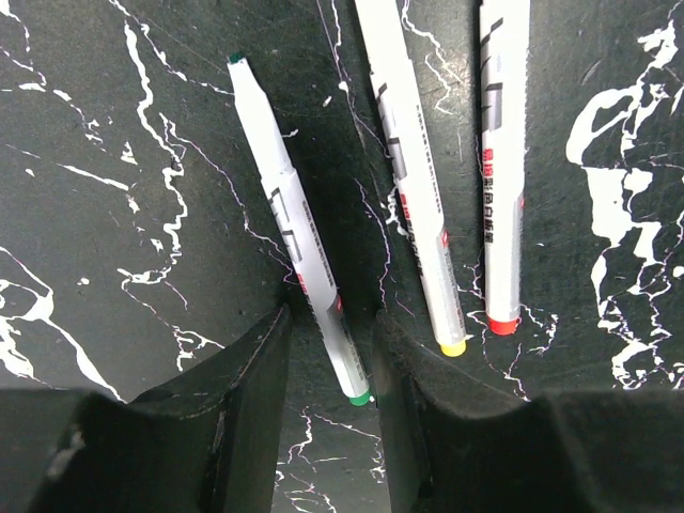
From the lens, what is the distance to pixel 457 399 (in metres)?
0.069

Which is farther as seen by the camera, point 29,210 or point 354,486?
point 354,486

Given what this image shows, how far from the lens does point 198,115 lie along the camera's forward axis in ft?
0.353

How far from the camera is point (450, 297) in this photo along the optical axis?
0.134m

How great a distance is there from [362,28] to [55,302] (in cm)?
13.4

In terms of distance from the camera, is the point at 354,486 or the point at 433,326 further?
the point at 354,486

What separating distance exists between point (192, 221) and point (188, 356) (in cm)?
6.2

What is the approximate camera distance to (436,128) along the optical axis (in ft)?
0.360

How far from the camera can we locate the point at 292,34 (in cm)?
9.7

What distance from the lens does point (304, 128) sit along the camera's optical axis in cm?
11.0

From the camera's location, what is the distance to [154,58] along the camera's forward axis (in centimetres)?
9.9

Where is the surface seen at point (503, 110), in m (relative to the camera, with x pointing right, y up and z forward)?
(0.040, 0.035, 0.098)

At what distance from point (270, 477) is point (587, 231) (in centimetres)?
11.7

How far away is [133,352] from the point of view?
160 millimetres

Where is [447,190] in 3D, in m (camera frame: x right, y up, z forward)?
(0.032, 0.020, 0.121)

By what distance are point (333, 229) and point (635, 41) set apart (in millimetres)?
88

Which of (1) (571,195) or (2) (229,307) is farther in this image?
(2) (229,307)

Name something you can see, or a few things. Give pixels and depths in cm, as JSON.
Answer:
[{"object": "yellow-ended white pen", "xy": [412, 192], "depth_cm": 11.2}, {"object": "red-ended white pen", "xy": [502, 160], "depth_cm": 10.5}, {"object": "black marbled table", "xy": [128, 160], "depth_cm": 11.4}]
